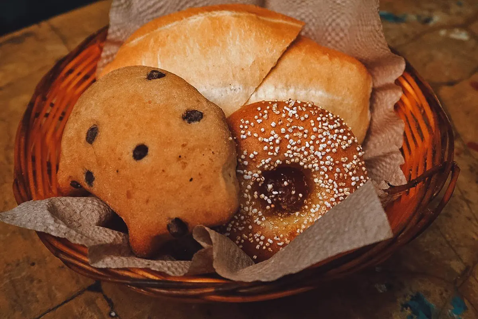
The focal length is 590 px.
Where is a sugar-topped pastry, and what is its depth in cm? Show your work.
Pixel: (289, 171)
Opposite edges: (250, 256), (319, 108)
Span in the image = sqrt((319 - 250)**2 + (256 - 108)**2) = 163 px
Actual span ~ 10.2 cm
Depth = focal length * actual span / span in the image = 590 * 10.2 / 163 = 36.9 cm
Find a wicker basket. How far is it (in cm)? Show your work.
Pixel: (401, 211)
Opposite edges: (16, 168), (448, 198)
Span in the image = sqrt((448 - 16)**2 + (198 - 168)**2) = 433 px
Actual span ~ 26.7 cm
Depth = focal length * actual span / span in the image = 590 * 26.7 / 433 = 36.4 cm
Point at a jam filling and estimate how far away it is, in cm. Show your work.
Pixel: (285, 189)
Opposite edges: (267, 170), (302, 205)
Span in the image = sqrt((302 - 267)**2 + (205 - 170)**2) = 49 px
Actual span ~ 3.1 cm
Depth = focal length * actual span / span in the image = 590 * 3.1 / 49 = 37.3 cm
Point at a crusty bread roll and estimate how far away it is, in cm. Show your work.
Pixel: (251, 60)
Opposite edges: (134, 33), (370, 89)
Span in the image = sqrt((370 - 134)**2 + (89 - 33)**2) = 243 px
Actual span ~ 16.4 cm
Depth = focal length * actual span / span in the image = 590 * 16.4 / 243 = 39.8 cm
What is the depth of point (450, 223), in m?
0.40
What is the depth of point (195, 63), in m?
0.40
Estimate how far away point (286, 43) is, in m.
0.40
